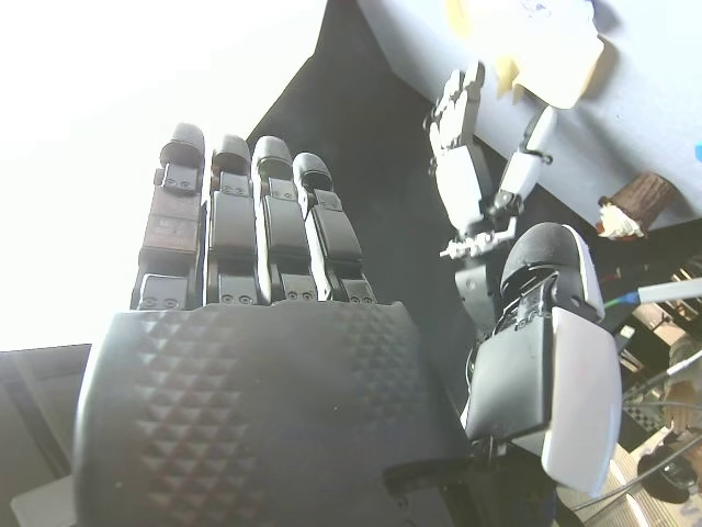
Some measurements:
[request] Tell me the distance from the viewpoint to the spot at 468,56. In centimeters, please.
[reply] The depth is 44.3 centimeters.
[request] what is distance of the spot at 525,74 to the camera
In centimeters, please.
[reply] 37.4 centimeters from the camera.
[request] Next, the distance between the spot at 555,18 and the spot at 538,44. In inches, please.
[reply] Best guess: 1.7 inches.
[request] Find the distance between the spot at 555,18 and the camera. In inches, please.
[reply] I'd estimate 10.9 inches.
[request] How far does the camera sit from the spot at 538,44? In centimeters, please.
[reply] The depth is 32.0 centimeters.
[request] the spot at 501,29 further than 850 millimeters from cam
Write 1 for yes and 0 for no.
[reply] 0
